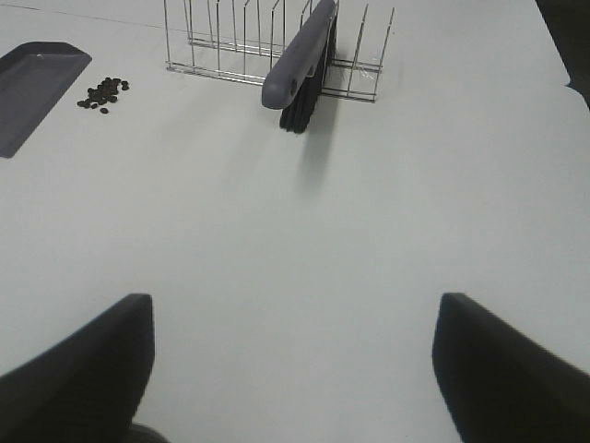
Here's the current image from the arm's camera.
**Question:** What's the range from the camera to pixel x=346, y=247? (in centimeters) Roughly is fine. Don't use digits.
**Answer:** Forty-six centimetres.

**Question:** Give the pixel coordinates of any beans. Not visible? Then just say "skip".
**Answer:** x=102, y=94

